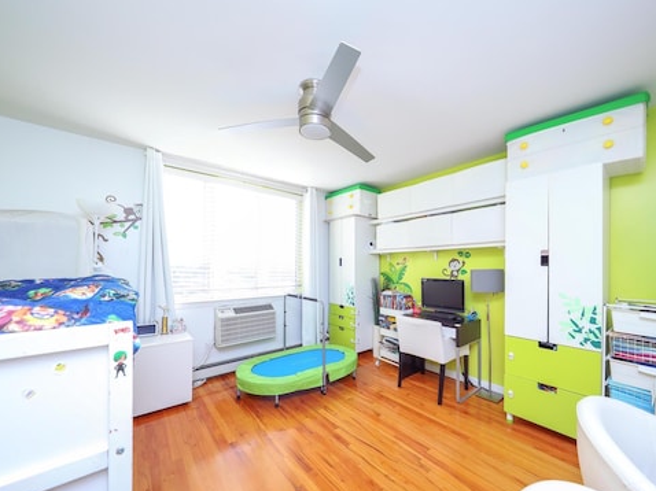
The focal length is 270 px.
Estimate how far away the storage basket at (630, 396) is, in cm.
176.4
